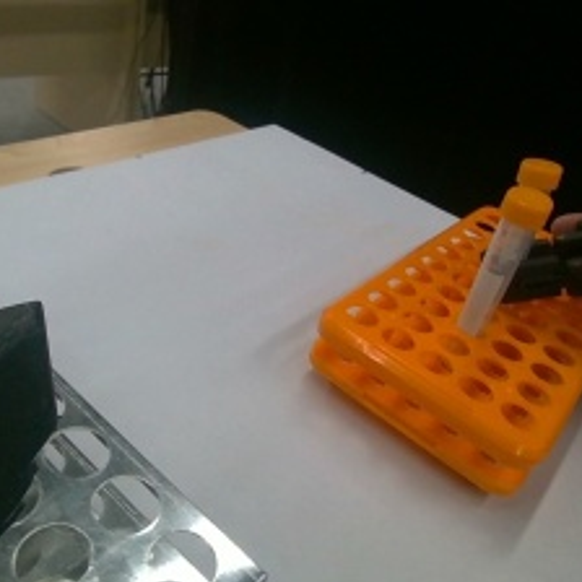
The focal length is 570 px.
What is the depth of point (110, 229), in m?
0.403
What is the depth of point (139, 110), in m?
1.849
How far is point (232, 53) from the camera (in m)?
1.416
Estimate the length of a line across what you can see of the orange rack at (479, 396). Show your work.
Physical size ≈ 12.9 cm
Edge pixels: (386, 270), (562, 428)
Size in the image = √((562 - 386)² + (428 - 270)²) = 237 px
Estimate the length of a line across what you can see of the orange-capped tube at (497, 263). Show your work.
Physical size ≈ 8.3 cm
Edge pixels: (464, 331), (536, 187)
Size in the image = √((536 - 464)² + (331 - 187)²) = 161 px
